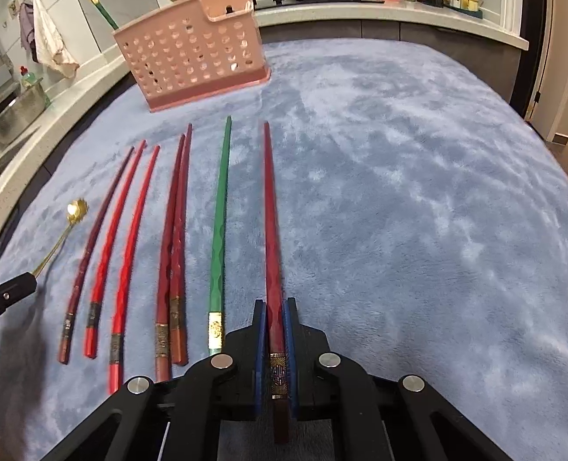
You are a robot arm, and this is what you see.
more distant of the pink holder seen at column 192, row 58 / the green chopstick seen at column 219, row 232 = The pink holder
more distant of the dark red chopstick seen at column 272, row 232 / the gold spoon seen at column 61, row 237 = The gold spoon
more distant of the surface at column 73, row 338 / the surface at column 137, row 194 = The surface at column 137, row 194
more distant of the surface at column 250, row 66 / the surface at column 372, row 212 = The surface at column 250, row 66
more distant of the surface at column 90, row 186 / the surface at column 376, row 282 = The surface at column 90, row 186
